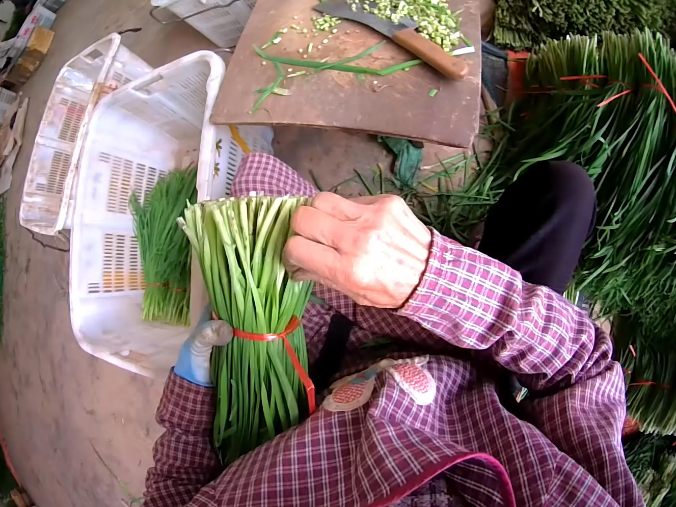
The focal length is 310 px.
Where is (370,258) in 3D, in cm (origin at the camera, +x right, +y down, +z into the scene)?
(2.1, 0.3, 19.7)

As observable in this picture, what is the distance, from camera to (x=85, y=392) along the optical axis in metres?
1.009

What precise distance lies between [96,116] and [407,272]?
2.886ft

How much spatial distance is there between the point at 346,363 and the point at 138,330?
2.032ft

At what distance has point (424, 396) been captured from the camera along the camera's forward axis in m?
0.248

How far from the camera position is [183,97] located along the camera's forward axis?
651 millimetres

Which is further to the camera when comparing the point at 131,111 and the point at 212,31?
the point at 212,31

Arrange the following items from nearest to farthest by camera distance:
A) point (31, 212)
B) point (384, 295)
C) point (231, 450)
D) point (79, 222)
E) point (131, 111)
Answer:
point (384, 295)
point (231, 450)
point (79, 222)
point (131, 111)
point (31, 212)

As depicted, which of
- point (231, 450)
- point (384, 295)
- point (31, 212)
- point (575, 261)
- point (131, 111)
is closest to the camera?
point (384, 295)

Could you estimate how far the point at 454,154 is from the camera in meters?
0.706

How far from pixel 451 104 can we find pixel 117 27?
1.998m

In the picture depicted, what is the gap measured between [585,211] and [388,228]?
0.966ft

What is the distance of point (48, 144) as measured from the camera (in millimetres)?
777

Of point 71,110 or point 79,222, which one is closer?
point 79,222

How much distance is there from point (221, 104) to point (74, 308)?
62.0 centimetres

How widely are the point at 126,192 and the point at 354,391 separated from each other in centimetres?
85.2

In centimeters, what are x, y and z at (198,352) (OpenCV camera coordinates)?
(-14.1, 10.2, 28.6)

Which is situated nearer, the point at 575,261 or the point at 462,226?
the point at 575,261

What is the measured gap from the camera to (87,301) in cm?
60.2

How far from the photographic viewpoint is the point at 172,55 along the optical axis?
3.433 ft

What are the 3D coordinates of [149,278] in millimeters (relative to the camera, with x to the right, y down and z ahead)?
(-556, 70, 805)

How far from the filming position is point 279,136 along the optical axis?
83.1 cm

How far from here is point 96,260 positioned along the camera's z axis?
0.653 meters
